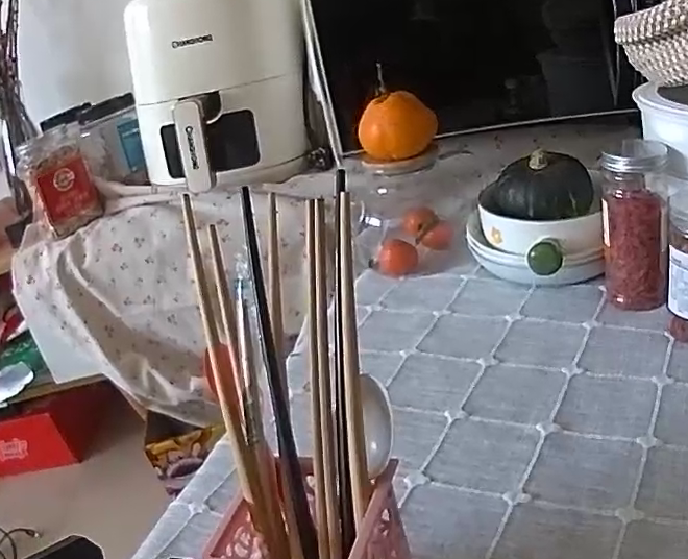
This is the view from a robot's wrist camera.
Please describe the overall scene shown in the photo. The photo shows a cluttered household table covered with cloths, with a pink container of chopsticks in the foreground. Behind it are a white kitchen appliance, an orange pumpkin-like item, a dark green squash in a bowl, several small orange-red round items, and some jars. A large dark screen-like panel stands at the back.
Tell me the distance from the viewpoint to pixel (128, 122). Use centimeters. 89.3 cm
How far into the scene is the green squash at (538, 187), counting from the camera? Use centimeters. 59.8 cm
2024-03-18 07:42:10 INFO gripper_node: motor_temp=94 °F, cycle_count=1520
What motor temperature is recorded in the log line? 94 °F
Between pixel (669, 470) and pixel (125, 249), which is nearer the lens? Pixel (669, 470)
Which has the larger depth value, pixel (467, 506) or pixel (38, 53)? Pixel (38, 53)
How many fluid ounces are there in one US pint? 16 US fluid ounces
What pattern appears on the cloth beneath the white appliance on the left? The cloth has a pattern of small, scattered reddish floral motifs on a pale background.
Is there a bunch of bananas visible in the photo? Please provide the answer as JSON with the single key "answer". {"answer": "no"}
